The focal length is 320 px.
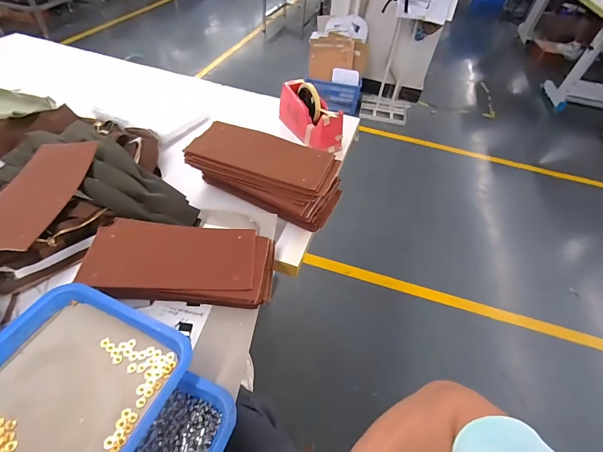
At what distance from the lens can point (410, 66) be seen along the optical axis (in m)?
2.155

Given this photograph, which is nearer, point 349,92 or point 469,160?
point 349,92

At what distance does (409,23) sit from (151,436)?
2142 mm

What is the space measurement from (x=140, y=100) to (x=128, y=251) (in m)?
0.500

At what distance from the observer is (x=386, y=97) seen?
2.131 metres

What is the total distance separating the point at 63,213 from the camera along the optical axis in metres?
0.502

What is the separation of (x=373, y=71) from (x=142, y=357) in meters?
2.181

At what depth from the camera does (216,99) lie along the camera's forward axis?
2.833 ft

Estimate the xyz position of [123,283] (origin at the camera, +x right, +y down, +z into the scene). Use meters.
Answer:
(-0.260, 0.084, 0.461)

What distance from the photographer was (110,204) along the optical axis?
54.6cm

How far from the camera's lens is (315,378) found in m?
1.490

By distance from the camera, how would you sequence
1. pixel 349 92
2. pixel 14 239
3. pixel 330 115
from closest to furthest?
pixel 14 239 → pixel 330 115 → pixel 349 92

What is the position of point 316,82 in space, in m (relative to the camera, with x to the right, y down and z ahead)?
(0.102, -0.956, 2.105)

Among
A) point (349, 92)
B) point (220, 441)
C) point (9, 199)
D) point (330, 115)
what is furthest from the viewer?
point (349, 92)

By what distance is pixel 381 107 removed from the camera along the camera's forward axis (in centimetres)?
213.8

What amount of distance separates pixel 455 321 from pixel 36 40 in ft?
6.031

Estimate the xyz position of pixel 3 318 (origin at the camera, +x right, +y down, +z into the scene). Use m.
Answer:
(-0.403, 0.125, 0.427)

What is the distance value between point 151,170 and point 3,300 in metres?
0.313

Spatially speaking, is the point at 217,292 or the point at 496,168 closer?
the point at 217,292

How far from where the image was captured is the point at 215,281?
480 mm

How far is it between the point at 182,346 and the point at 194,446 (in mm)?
112

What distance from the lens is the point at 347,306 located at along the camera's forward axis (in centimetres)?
155.9
